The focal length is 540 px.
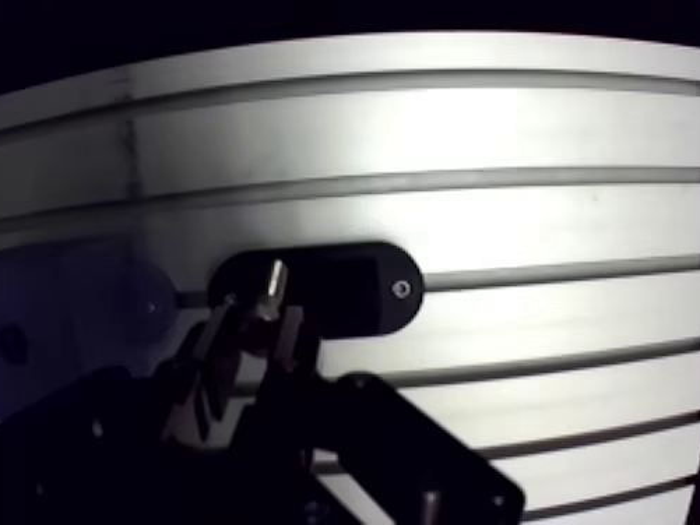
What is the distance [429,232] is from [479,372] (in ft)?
0.266

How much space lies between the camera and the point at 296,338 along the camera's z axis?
155 millimetres

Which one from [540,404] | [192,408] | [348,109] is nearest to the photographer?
[192,408]

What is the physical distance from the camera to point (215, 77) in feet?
0.804

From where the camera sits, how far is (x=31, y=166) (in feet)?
0.825

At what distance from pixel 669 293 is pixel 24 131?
37.4 cm

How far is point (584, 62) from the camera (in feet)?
0.797

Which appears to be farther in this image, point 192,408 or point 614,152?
point 614,152

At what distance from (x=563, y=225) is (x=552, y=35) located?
3.87 inches

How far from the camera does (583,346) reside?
0.876ft

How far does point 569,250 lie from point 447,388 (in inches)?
3.77

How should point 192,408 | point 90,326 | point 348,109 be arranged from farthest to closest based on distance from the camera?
point 348,109, point 90,326, point 192,408

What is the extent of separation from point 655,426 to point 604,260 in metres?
0.117

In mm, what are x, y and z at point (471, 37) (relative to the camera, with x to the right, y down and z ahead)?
(59, -111, 242)

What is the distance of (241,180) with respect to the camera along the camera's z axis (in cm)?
25.3

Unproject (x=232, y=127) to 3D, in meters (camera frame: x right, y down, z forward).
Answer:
(-0.057, -0.065, 0.249)

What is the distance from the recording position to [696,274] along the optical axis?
10.27 inches

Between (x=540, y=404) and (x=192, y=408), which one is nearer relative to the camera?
(x=192, y=408)

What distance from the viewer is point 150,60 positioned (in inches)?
9.57

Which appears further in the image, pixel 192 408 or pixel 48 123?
pixel 48 123

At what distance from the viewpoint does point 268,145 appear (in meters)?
0.251

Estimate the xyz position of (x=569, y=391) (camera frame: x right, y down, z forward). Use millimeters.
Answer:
(121, 71, 272)

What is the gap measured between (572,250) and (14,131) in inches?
12.27
